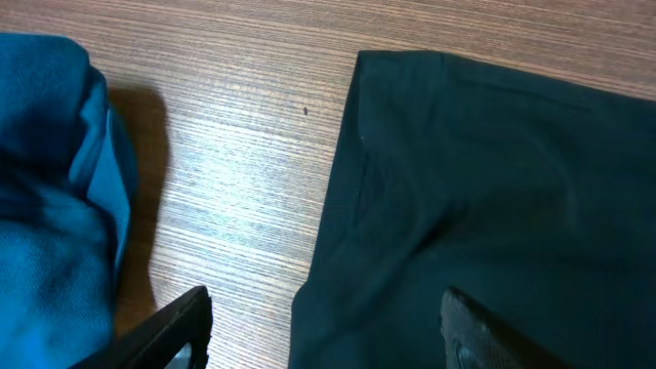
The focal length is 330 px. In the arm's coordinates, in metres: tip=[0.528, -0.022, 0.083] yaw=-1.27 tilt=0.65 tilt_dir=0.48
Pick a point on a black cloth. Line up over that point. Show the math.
Black cloth: at (490, 198)
Spot straight below the gripper: (347, 276)
Error right in the image ≈ 0.077 m
Error up in the image ≈ 0.042 m
Image right, in the arm's axes = (cos(yaw), sin(yaw)) = (cos(-1.27), sin(-1.27)) = (0.296, -0.955)
Image up, in the arm's axes = (-sin(yaw), cos(yaw)) = (0.955, 0.296)
Move = error right × image right + error up × image up = 0.077 × (0.296, -0.955) + 0.042 × (0.955, 0.296) = (0.063, -0.061) m
Goal = tip + move = (0.528, -0.022) + (0.063, -0.061) = (0.591, -0.083) m
Distance to move = √(0.063² + (-0.061)²) = 0.088 m
Already lined up (within 0.02 m)? 0.088 ≥ 0.02, so no
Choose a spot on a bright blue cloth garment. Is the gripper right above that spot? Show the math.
Bright blue cloth garment: at (67, 157)
Spot straight below the gripper: (347, 276)
Error right in the image ≈ -0.151 m
Error up in the image ≈ 0.061 m
Image right, in the arm's axes = (cos(yaw), sin(yaw)) = (cos(-1.27), sin(-1.27)) = (0.296, -0.955)
Image up, in the arm's axes = (-sin(yaw), cos(yaw)) = (0.955, 0.296)
Move = error right × image right + error up × image up = -0.151 × (0.296, -0.955) + 0.061 × (0.955, 0.296) = (0.014, 0.162) m
Goal = tip + move = (0.528, -0.022) + (0.014, 0.162) = (0.542, 0.140) m
Distance to move = √(0.014² + 0.162²) = 0.163 m
Lined up (within 0.02 m)? 0.163 ≥ 0.02, so no
